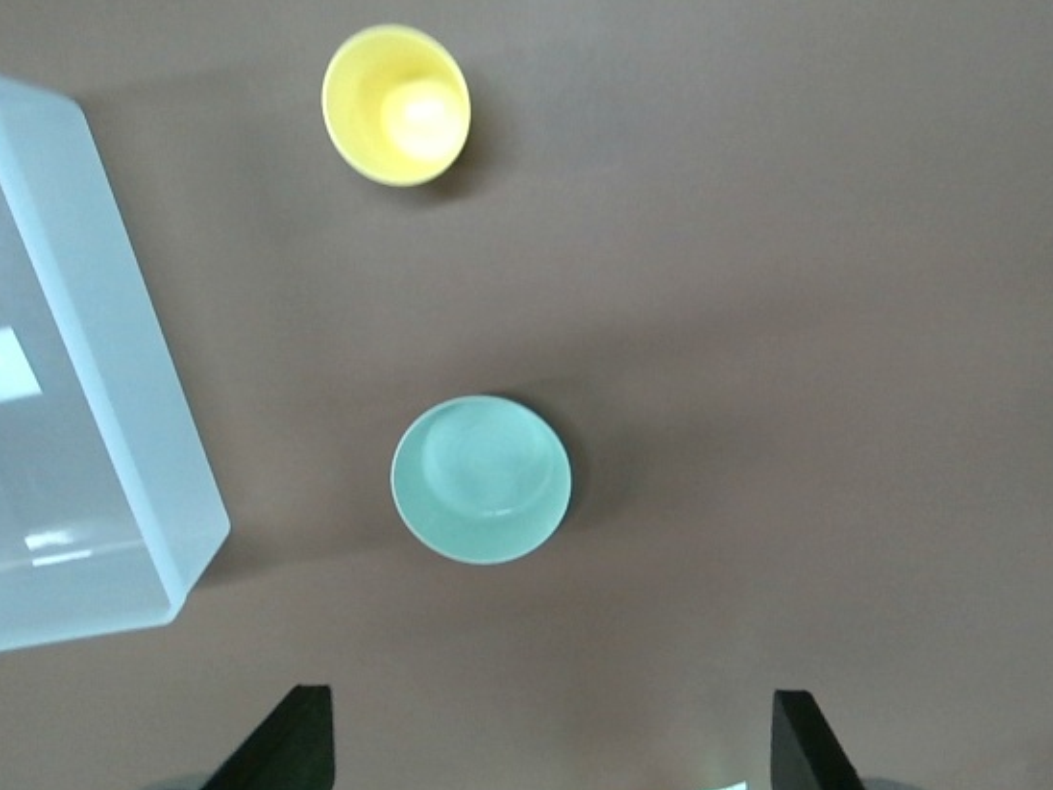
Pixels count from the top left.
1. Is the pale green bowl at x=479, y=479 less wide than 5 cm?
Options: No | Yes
No
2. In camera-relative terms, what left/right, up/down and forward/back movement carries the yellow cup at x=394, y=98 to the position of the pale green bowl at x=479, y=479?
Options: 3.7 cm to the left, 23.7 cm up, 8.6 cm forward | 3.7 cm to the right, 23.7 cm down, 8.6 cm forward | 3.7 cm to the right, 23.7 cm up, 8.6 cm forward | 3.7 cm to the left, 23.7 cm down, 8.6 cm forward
3.7 cm to the right, 23.7 cm down, 8.6 cm forward
